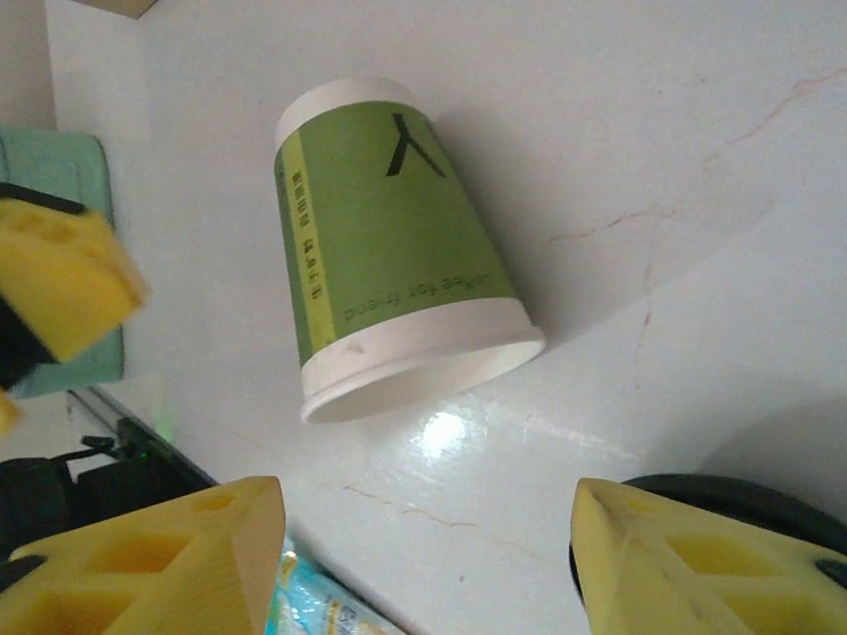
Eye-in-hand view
- In the gripper's own coordinates, how far up or down is the black round lid from its approach axis?
- down 1.4 inches
- how much left or right till im lined up with the black round lid
- right 3.3 inches
- Specify the displacement of the fingertips to the cup, resolved along the gripper's left-right, up-down and forward-back axes.
- left 0.5 inches, up 0.8 inches and forward 3.1 inches
- In gripper-forward terms, how far away is the black round lid from the tips?
- 1.3 inches
